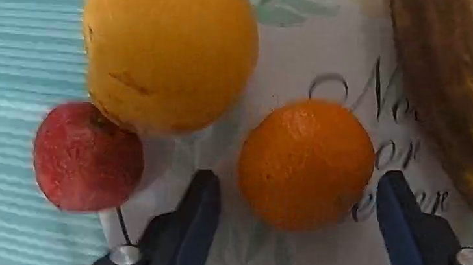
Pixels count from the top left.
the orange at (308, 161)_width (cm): 4
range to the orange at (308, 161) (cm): 10
